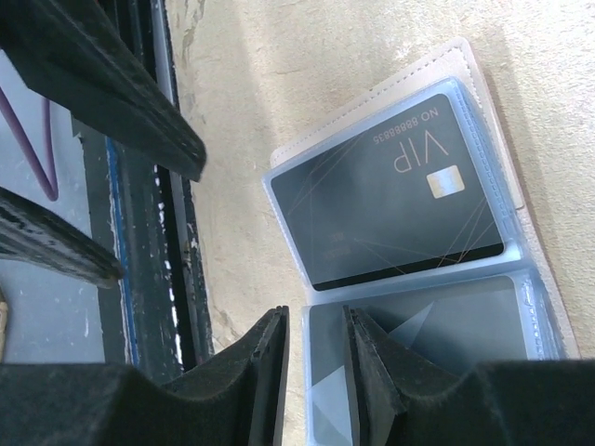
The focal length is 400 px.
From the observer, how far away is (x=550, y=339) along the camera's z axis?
11.1 cm

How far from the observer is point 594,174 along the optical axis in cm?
11.5

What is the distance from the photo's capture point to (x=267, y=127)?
213mm

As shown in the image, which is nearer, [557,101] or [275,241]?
[557,101]

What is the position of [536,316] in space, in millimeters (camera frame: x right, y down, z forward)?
(70, 27, 112)

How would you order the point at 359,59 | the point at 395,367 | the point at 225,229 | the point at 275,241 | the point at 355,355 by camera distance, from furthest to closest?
the point at 225,229
the point at 275,241
the point at 359,59
the point at 355,355
the point at 395,367

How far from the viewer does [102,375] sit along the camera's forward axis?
0.035 meters

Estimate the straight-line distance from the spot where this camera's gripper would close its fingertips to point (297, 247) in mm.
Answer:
42

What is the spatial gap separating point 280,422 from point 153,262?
0.659 feet

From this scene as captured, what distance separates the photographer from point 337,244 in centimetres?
16.2

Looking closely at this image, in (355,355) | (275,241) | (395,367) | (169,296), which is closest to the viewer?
(395,367)

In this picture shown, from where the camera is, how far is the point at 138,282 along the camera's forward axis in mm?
306

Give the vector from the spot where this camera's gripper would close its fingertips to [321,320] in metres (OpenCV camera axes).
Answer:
(0.003, 0.002, 0.020)

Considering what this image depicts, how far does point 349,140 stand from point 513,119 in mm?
56

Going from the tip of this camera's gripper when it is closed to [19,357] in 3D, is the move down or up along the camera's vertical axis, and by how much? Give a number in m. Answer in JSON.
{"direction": "down", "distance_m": 0.128}

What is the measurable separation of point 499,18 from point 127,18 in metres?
0.272

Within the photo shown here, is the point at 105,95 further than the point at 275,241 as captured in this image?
No

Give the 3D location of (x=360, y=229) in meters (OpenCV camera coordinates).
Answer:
(0.024, 0.003, 0.152)

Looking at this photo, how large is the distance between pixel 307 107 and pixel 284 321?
0.108 meters

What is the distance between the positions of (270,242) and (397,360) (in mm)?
133

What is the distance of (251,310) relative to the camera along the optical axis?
225mm

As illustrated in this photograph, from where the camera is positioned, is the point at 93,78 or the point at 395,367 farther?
the point at 93,78

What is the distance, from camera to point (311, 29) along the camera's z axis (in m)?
0.190

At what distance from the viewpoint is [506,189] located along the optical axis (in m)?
0.118

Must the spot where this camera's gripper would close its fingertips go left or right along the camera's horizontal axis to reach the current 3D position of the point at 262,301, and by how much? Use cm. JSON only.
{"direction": "left", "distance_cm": 2.5}

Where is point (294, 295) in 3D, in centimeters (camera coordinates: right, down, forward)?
(-0.1, 3.6, 20.2)

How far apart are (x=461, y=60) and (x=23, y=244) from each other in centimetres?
14.8
